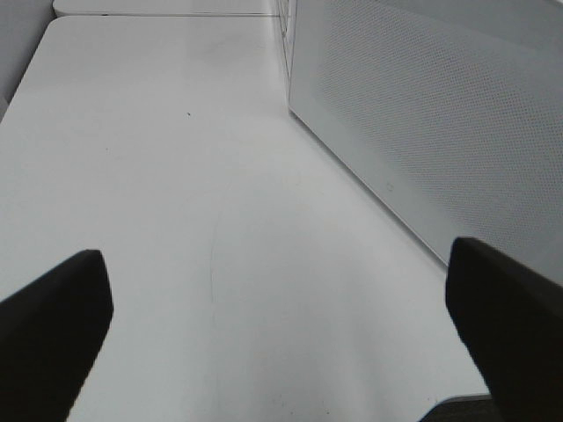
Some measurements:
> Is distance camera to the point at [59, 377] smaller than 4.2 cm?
No.
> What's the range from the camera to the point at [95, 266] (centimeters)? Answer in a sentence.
It's roughly 11.3 cm from the lens.
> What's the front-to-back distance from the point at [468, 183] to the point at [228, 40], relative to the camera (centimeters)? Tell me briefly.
About 30.8 cm.
